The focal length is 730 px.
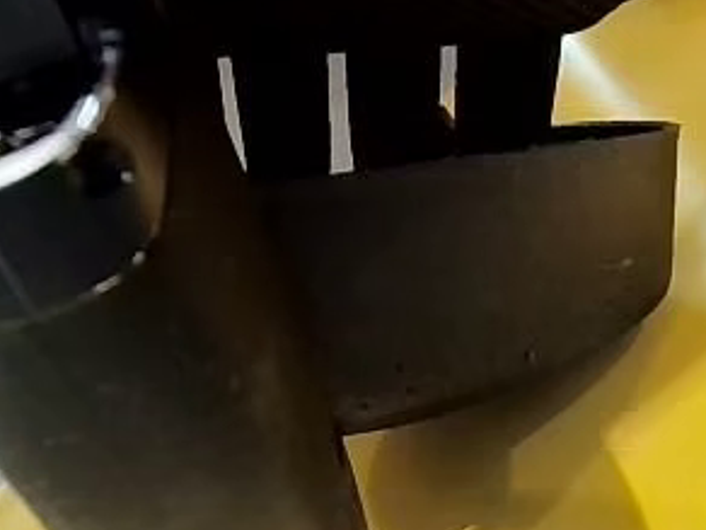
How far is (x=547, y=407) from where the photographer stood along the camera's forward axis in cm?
12.5

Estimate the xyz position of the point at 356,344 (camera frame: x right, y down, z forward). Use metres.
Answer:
(0.000, 0.009, 0.086)

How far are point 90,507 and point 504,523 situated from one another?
0.068 m

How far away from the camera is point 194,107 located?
0.196 ft

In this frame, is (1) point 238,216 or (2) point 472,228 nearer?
(1) point 238,216

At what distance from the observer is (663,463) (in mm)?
107

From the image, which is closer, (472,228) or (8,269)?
(8,269)

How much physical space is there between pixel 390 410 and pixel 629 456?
4.3cm

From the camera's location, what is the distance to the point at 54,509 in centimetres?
6.7

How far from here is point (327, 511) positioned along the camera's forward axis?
0.077m

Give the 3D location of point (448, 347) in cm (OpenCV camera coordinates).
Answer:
(1.2, 1.0, 9.2)

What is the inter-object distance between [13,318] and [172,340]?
0.040 feet

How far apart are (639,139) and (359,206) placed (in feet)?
0.144

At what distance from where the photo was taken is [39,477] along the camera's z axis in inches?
2.53

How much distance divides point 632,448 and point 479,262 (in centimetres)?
4.3

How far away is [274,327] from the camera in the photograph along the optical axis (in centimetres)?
6.8

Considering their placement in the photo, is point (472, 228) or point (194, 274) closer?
point (194, 274)

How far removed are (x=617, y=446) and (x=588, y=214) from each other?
38mm

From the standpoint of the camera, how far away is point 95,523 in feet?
0.223

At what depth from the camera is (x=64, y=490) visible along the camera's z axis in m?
0.065

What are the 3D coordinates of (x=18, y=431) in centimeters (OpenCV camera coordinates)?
(-2.9, 1.4, 6.1)
